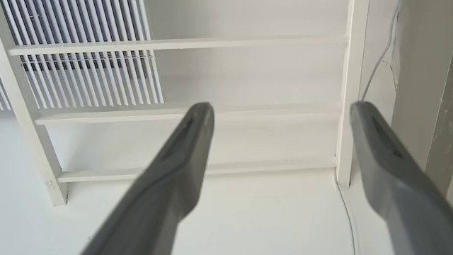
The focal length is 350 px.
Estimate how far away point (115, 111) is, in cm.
90.1
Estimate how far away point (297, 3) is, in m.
1.031
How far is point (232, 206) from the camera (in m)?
0.994
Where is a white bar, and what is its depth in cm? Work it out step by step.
Position in the image: (325, 39)
Edge pixels: (8, 50), (346, 38)
Size in pixels = sqrt((346 - 8)**2 + (50 - 38)**2) = 338 px
Actual size ~ 79.7 cm
Depth = focal length * actual size / size in pixels = 350 * 79.7 / 338 = 82.5 cm
